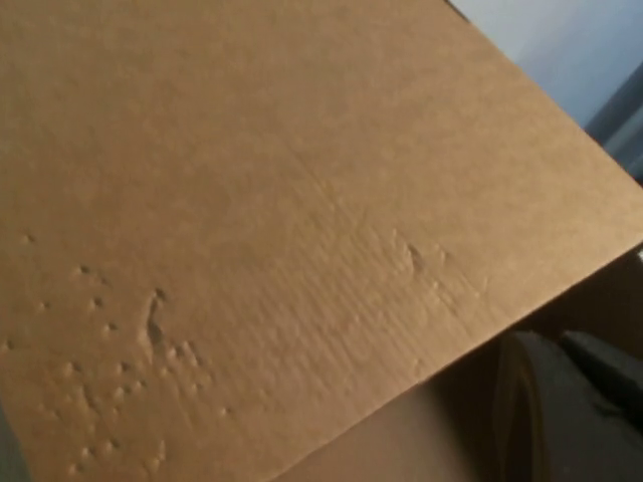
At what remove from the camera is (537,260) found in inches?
9.15

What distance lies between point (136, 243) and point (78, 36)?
9.8 cm

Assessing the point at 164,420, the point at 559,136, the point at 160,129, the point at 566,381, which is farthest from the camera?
the point at 559,136

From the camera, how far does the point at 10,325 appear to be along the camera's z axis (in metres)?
0.153

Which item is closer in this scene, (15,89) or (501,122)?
(15,89)

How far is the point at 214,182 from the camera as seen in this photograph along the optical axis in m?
0.203

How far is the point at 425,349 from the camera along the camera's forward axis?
19.0 centimetres

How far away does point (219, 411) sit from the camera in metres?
0.156

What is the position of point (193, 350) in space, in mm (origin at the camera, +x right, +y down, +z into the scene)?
(-35, 28, 164)

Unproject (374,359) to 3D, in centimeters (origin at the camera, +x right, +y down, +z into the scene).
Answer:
(1.5, 3.4, 18.1)

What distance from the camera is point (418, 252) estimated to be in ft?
0.702

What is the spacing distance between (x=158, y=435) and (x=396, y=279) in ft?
0.300

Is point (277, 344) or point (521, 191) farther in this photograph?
point (521, 191)

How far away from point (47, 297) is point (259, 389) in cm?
6.0

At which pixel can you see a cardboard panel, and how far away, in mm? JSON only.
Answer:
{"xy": [252, 202], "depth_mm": 203}

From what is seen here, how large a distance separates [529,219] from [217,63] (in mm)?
138

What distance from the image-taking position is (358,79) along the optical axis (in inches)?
10.42

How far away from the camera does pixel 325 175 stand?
8.76 inches
